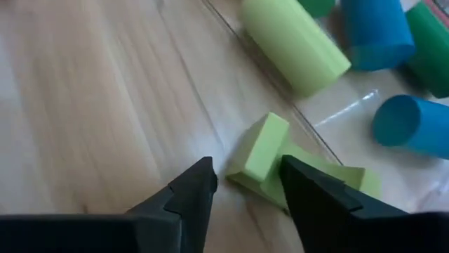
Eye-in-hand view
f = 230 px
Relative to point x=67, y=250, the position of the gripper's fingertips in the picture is higher.
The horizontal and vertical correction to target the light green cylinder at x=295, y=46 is 23 mm to the right and 54 mm up.
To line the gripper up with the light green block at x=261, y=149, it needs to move 3 mm to the right.
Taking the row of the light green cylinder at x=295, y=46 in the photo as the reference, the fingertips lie below it.
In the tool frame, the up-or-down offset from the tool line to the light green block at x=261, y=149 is 13 mm up.
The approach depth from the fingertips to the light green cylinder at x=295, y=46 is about 25 mm.
